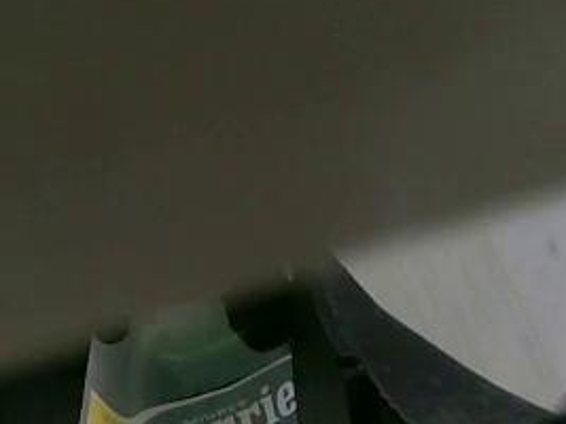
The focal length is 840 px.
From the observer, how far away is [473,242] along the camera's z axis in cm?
37.3

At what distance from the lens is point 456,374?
87mm

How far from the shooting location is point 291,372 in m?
0.156

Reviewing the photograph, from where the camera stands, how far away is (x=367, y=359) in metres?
0.090

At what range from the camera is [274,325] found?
15.2 centimetres

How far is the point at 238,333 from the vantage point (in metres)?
0.149
